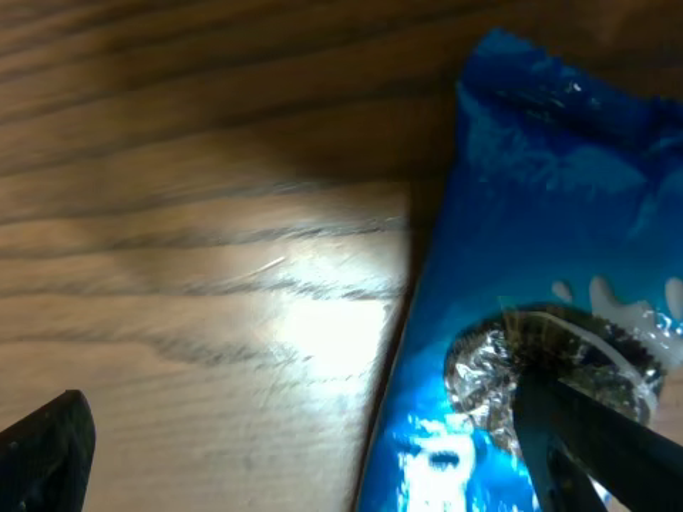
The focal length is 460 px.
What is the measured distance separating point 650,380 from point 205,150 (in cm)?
10.1

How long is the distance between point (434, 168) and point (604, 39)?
0.040 metres

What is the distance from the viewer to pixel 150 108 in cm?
10.1

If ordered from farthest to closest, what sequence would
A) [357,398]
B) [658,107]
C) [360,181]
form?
[357,398] > [360,181] > [658,107]

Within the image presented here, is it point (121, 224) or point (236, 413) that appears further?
point (236, 413)

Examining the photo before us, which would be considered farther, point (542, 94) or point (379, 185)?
point (379, 185)

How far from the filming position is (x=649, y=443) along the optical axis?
6.7 cm

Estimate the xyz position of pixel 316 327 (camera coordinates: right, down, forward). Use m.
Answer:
(-0.007, 0.019, 0.121)

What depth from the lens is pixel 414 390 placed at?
0.105 meters

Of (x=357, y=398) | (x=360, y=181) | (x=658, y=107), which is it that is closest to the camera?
(x=658, y=107)

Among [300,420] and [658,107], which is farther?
[300,420]

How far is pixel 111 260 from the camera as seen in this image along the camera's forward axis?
0.378ft

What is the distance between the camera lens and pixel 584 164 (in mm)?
84

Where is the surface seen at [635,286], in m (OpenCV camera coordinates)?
(0.051, 0.005, 0.086)

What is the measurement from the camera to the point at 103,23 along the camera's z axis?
3.73 inches

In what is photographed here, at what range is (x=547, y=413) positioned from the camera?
0.083 m

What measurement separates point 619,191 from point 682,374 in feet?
0.220

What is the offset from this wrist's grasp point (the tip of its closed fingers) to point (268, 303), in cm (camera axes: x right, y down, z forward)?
(-0.9, -2.2, 2.4)

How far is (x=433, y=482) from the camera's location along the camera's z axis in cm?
10.9

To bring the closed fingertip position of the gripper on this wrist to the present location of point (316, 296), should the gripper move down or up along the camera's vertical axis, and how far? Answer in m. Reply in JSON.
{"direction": "up", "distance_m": 0.024}

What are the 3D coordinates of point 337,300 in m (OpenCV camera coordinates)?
(-0.001, 0.011, 0.118)

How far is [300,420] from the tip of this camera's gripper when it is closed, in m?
0.040

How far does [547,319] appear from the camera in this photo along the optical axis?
9.0 cm

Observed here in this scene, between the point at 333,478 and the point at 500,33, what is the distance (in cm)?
12.4

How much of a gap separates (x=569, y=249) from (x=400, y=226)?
0.118 feet

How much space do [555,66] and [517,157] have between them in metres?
0.017

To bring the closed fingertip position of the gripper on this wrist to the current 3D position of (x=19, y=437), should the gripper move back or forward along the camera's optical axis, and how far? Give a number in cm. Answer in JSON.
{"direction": "back", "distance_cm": 2.8}
